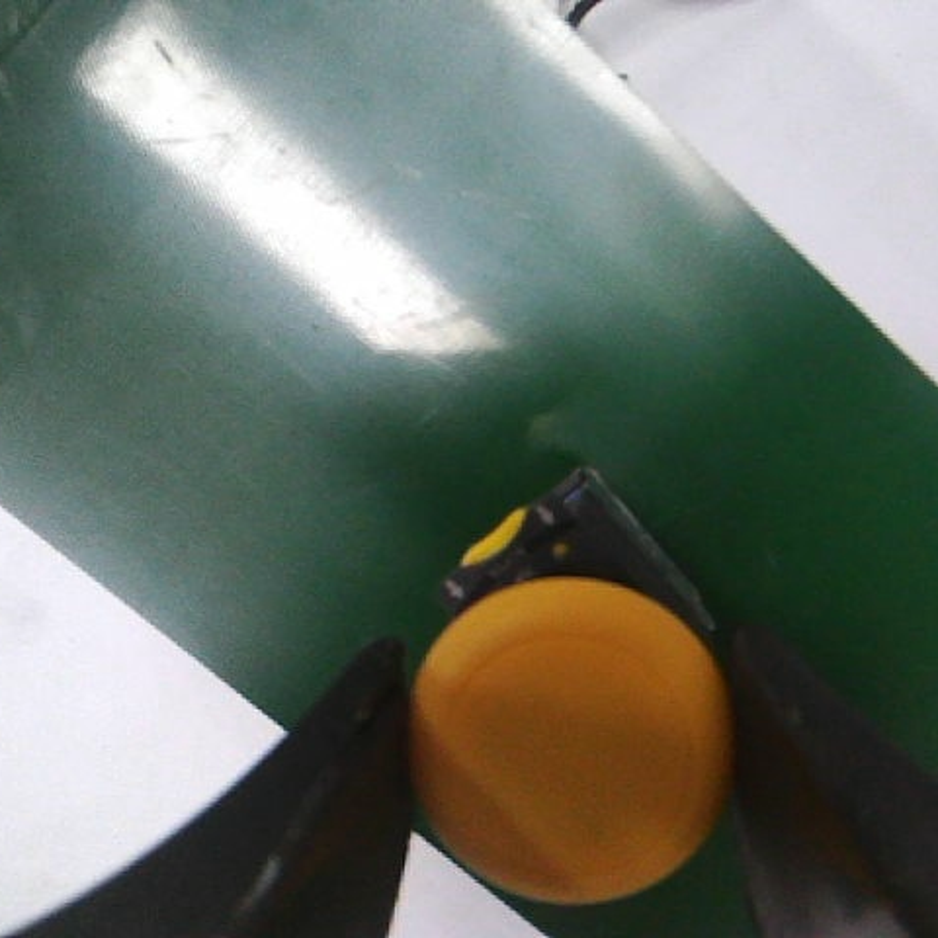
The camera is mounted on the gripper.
the yellow button at (571, 704) real width:
1.1 in
depth to the yellow button at (571, 704):
3.9 in
